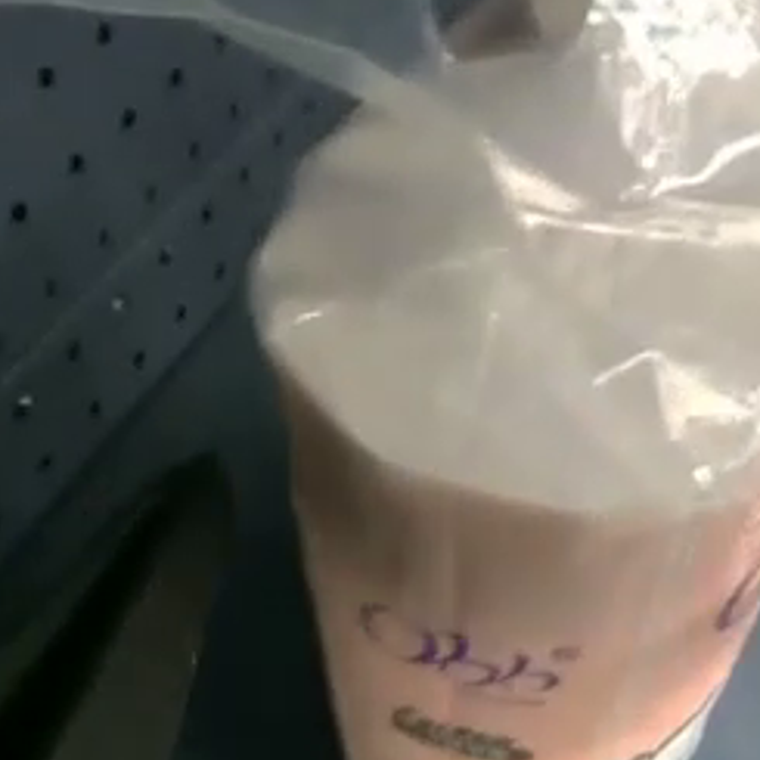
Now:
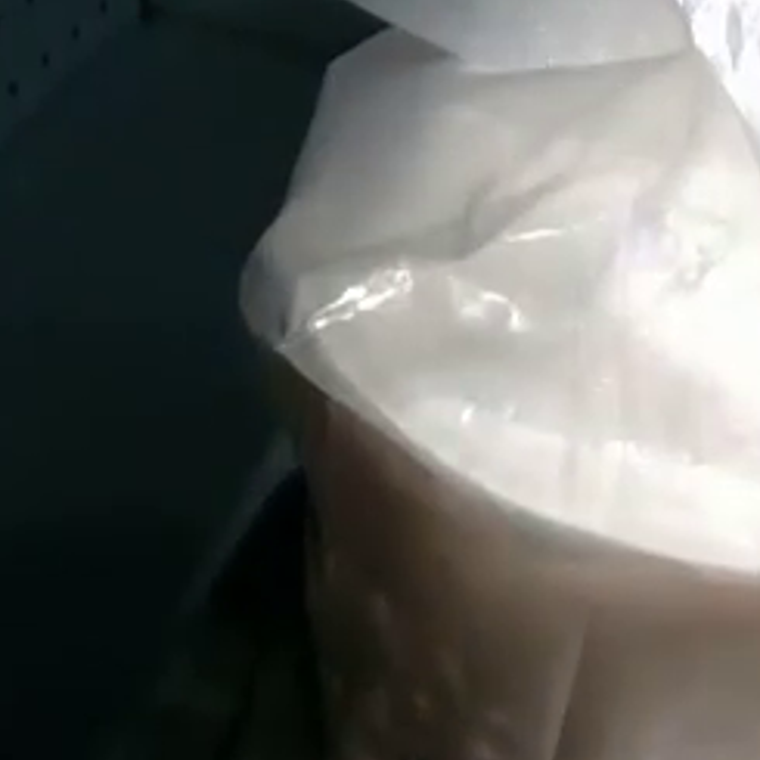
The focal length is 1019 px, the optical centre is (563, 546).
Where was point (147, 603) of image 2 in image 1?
hidden
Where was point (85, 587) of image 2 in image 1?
hidden
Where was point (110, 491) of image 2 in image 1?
hidden
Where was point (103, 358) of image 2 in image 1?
hidden
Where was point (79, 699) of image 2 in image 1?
out of view
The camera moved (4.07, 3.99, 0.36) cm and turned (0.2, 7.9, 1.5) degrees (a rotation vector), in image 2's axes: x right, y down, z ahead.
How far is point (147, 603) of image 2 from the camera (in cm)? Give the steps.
Same point in image 1: hidden, so can't triangulate
Depth ≈ 27.5 cm
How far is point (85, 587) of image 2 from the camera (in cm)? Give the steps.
Same point in image 1: hidden, so can't triangulate
Depth ≈ 27.4 cm
